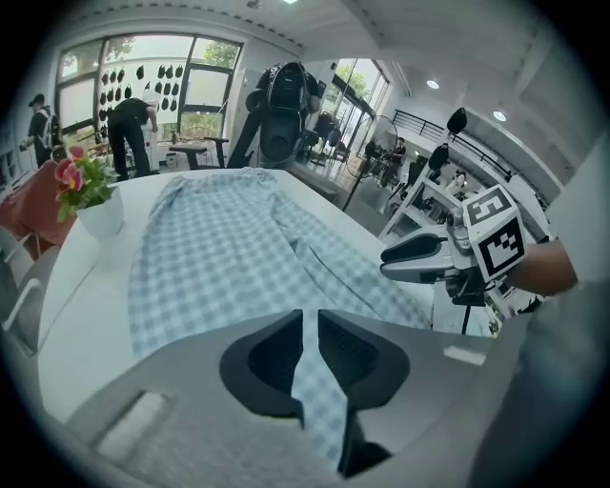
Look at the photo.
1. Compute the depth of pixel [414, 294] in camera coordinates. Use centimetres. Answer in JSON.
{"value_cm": 25.8}
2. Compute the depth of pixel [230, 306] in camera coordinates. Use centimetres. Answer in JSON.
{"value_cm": 14.7}
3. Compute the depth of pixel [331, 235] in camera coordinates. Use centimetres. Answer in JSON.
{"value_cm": 29.0}
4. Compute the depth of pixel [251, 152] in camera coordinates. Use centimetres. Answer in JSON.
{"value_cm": 100.5}
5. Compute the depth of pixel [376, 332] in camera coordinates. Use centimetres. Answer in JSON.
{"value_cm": 6.9}
